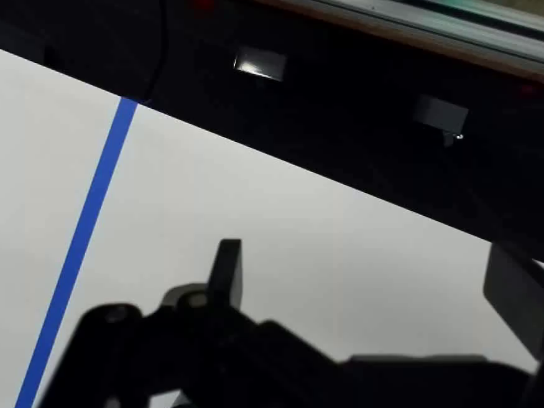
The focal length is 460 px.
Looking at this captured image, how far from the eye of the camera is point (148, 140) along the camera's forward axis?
0.598 m

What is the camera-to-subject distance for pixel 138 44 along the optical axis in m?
1.573

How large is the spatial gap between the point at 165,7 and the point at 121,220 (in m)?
1.172

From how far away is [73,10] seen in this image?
5.228 feet

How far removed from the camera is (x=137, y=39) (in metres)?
1.571

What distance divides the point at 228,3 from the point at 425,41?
111.8 centimetres

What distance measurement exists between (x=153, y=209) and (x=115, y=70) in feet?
3.804

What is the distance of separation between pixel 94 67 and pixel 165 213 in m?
1.209

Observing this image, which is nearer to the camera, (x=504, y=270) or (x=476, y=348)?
(x=504, y=270)

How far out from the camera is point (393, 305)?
1.899ft

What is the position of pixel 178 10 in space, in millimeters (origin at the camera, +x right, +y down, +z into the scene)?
(-316, -651, 1543)

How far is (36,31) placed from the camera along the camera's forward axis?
1618mm

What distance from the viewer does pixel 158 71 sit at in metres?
1.569

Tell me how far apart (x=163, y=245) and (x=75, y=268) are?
0.425 ft

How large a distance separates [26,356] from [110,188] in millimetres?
275

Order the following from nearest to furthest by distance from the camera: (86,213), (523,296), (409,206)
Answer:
(523,296) < (86,213) < (409,206)

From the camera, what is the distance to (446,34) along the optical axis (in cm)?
54.4

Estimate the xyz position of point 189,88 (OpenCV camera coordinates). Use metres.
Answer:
(-0.282, -0.393, 1.558)

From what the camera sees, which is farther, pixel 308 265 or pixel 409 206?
pixel 409 206

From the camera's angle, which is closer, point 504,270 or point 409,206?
point 504,270

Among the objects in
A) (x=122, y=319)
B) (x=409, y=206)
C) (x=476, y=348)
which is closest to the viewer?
(x=122, y=319)

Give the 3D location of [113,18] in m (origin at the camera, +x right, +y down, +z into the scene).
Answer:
(-0.545, -0.639, 1.577)

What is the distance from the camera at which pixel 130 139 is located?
60.1cm
